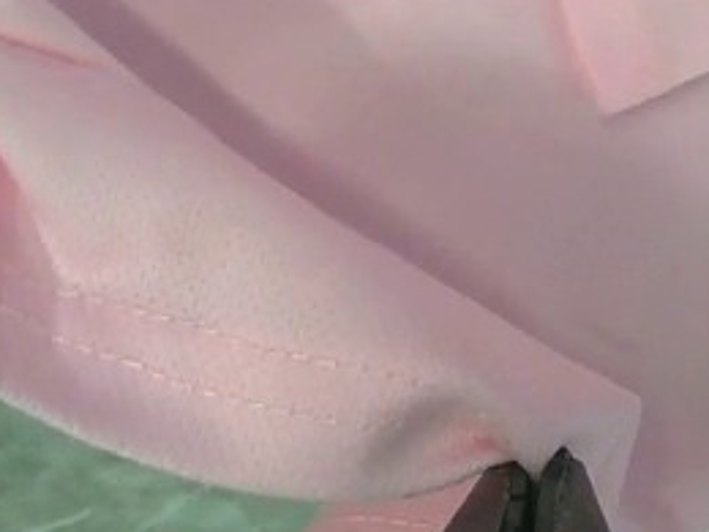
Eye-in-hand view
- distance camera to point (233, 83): 228 millimeters.
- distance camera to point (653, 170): 237 millimeters.
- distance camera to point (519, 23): 224 millimeters.
